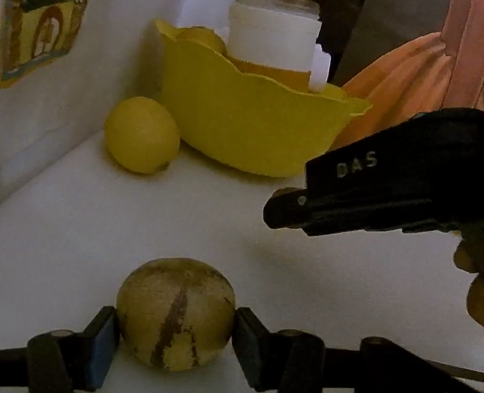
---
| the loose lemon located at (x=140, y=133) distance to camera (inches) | 10.5 |
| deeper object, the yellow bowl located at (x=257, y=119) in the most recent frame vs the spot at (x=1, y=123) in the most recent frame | yellow bowl located at (x=257, y=119) in the most recent frame |
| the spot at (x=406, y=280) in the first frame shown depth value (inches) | 12.5 |
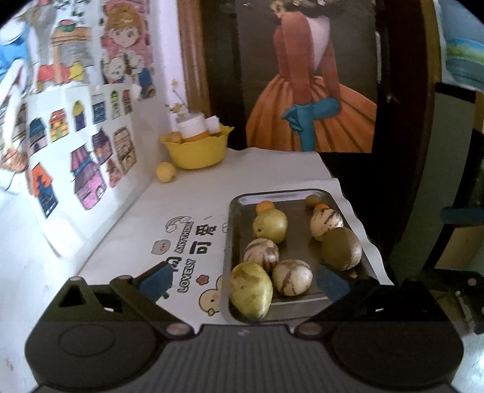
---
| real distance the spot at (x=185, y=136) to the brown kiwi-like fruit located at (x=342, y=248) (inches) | 19.9 |
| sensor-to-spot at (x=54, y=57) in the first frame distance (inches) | 7.2 |
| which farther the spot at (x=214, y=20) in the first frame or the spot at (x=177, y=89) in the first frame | spot at (x=214, y=20) in the first frame |
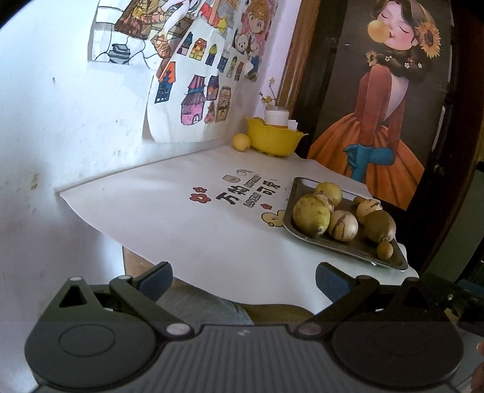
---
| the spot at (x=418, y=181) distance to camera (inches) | 34.0 |
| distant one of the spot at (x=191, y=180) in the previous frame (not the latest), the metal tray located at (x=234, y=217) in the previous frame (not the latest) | spot at (x=191, y=180) in the previous frame (not the latest) |
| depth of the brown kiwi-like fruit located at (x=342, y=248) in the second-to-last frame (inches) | 10.7 |
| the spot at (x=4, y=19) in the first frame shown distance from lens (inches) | 4.9 |
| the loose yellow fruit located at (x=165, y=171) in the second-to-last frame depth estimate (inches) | 22.0 |
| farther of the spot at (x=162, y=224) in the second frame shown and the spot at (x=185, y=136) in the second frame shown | spot at (x=185, y=136) in the second frame shown |
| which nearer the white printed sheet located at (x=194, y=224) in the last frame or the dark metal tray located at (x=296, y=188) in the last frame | white printed sheet |
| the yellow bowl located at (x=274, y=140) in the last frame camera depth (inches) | 26.4 |
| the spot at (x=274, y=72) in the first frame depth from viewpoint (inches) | 12.8 |
